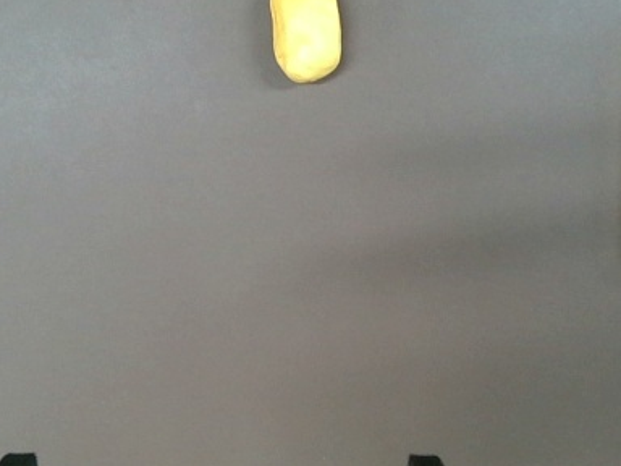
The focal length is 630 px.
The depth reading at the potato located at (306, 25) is 53.8 cm.
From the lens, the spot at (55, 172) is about 59.6 cm away.
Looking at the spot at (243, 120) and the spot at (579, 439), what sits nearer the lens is the spot at (243, 120).
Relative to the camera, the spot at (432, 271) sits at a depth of 64.1 cm.
